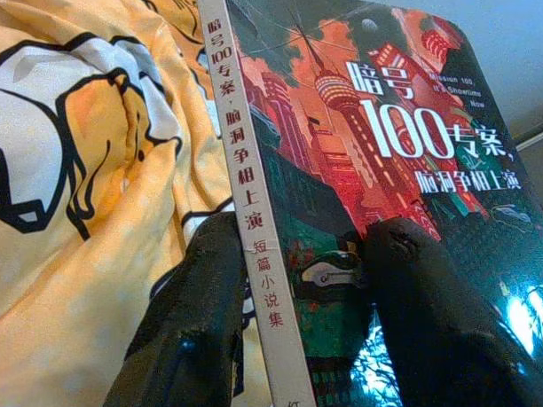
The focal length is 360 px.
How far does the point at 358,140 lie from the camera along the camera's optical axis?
12.2 cm

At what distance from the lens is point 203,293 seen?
0.07 metres

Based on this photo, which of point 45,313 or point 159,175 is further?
point 159,175

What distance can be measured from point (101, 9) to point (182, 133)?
0.448 feet

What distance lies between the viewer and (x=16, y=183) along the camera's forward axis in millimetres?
206

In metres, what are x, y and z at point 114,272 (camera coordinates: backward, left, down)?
(-0.248, 0.107, 0.047)

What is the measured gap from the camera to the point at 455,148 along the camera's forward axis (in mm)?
148

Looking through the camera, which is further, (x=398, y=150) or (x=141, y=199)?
(x=141, y=199)

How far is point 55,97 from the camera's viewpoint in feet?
0.82

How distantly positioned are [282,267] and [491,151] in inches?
5.08

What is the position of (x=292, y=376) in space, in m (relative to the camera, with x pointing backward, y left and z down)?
(-0.076, -0.004, 0.037)

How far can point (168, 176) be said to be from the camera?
32.1cm

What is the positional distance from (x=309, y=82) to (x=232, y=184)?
0.171ft

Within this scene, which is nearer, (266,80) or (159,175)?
(266,80)

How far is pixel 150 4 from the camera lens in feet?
1.81

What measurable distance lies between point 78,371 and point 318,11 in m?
0.23

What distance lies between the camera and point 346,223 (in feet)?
0.34

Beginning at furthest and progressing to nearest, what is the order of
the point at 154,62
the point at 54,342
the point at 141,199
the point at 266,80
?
the point at 154,62 → the point at 141,199 → the point at 54,342 → the point at 266,80

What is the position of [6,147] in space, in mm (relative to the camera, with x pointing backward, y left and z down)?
(-207, 150, -32)

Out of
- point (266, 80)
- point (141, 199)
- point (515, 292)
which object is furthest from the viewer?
point (141, 199)

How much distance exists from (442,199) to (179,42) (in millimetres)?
549

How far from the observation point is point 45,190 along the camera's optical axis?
21.9 cm

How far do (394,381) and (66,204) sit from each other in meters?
0.23
